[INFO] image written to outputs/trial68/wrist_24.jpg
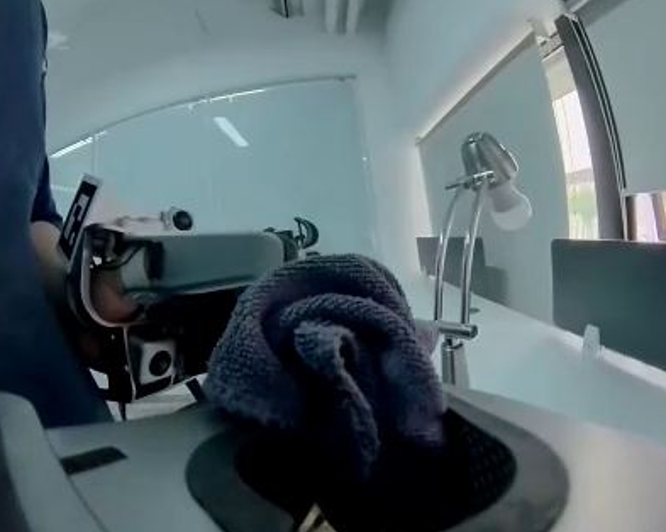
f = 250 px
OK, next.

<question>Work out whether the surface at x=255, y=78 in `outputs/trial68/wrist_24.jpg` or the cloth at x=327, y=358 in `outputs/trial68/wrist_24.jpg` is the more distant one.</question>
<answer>My answer is the surface at x=255, y=78 in `outputs/trial68/wrist_24.jpg`.</answer>
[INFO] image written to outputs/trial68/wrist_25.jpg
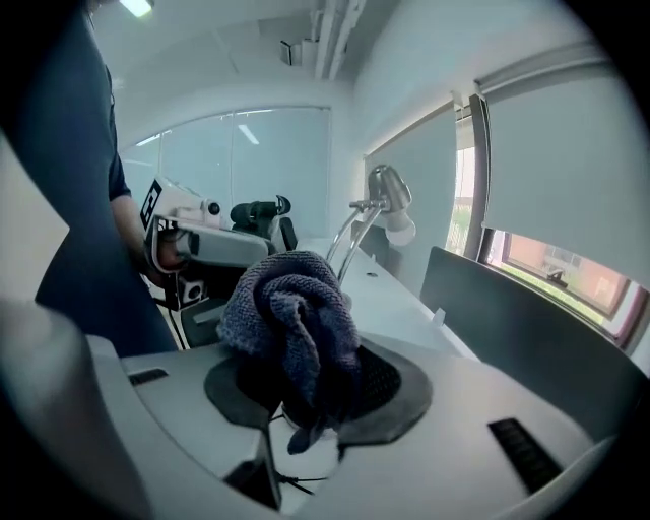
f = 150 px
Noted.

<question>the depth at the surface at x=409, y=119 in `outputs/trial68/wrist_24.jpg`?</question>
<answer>Somewhere near 1.50 m.</answer>
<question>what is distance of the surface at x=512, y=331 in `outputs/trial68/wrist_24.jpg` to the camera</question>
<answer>It's 0.60 m away.</answer>
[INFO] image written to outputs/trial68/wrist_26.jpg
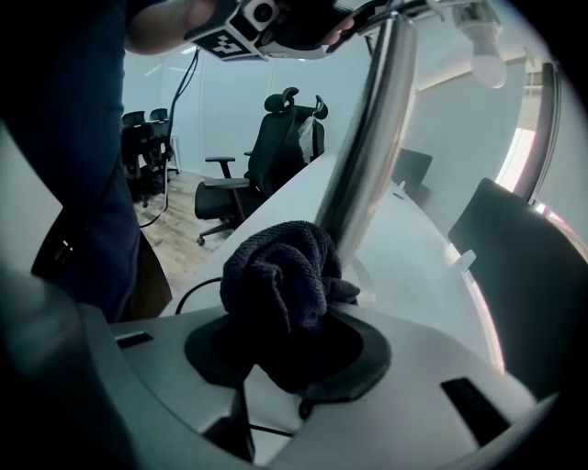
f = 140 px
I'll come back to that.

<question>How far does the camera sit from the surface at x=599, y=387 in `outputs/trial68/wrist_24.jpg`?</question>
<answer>Around 0.29 m.</answer>
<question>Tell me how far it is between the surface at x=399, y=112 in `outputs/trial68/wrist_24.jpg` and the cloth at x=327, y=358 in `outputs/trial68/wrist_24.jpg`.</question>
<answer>Roughly 2.02 m in a straight line.</answer>
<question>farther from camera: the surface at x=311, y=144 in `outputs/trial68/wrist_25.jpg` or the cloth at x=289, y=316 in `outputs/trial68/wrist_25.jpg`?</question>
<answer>I think the surface at x=311, y=144 in `outputs/trial68/wrist_25.jpg`.</answer>
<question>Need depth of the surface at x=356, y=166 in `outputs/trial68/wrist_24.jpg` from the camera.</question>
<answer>Somewhere near 1.80 m.</answer>
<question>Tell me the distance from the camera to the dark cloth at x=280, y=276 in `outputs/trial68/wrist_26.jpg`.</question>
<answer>Depth: 0.08 m.</answer>
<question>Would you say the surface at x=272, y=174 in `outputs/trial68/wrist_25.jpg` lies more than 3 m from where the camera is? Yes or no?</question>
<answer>No.</answer>
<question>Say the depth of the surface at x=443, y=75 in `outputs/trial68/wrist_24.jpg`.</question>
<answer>About 0.96 m.</answer>
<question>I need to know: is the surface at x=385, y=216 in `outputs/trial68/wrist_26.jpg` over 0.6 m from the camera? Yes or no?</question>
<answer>No.</answer>
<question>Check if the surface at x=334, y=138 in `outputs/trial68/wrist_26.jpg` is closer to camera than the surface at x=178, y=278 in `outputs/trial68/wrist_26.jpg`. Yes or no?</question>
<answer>No.</answer>
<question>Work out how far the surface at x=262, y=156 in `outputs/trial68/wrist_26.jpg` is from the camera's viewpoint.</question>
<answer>That's 0.88 m.</answer>
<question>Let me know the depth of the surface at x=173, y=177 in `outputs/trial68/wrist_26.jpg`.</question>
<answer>Depth: 2.22 m.</answer>
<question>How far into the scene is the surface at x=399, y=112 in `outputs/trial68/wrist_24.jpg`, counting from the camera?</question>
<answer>It's about 1.67 m away.</answer>
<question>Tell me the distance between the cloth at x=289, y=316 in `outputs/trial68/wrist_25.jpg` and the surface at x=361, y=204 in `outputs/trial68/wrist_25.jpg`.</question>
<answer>That's roughly 0.17 m.</answer>
